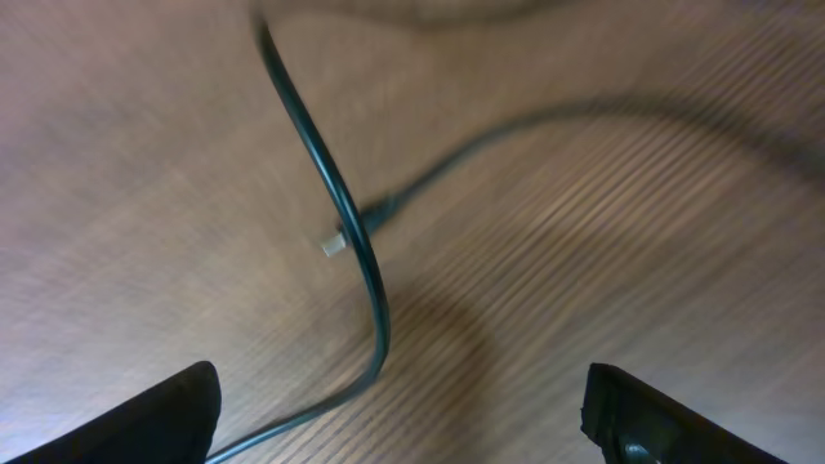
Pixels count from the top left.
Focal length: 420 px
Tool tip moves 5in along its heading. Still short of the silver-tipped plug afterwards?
no

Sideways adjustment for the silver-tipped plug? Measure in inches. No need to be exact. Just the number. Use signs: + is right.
-1

